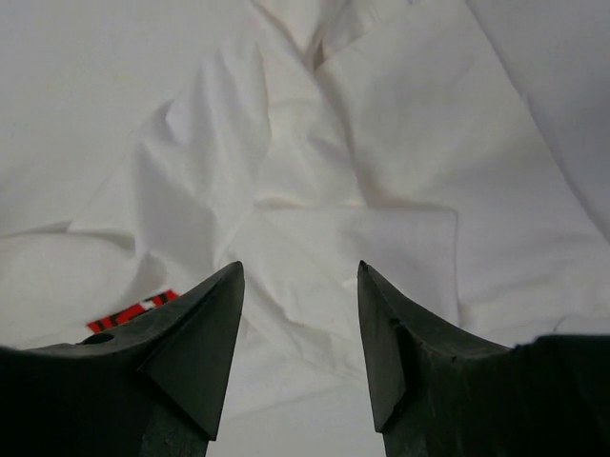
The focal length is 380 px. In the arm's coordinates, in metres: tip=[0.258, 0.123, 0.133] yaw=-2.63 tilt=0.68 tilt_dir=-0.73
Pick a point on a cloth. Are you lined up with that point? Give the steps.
Cloth: at (346, 133)
Going straight down, the gripper lands at: (349, 215)
Offset right in the image ≈ -0.003 m
Offset up in the image ≈ 0.054 m
Image right, in the arm's axes = (cos(yaw), sin(yaw)) = (cos(-2.63), sin(-2.63)) = (-0.872, -0.490)
Image up, in the arm's axes = (-sin(yaw), cos(yaw)) = (0.490, -0.872)
Move = offset right × image right + offset up × image up = -0.003 × (-0.872, -0.490) + 0.054 × (0.490, -0.872) = (0.029, -0.046) m
New position = tip + move = (0.258, 0.123) + (0.029, -0.046) = (0.287, 0.077) m
Distance to move = √(0.029² + (-0.046)²) = 0.054 m
Lined up (within 0.02 m)? 0.054 ≥ 0.02, so no
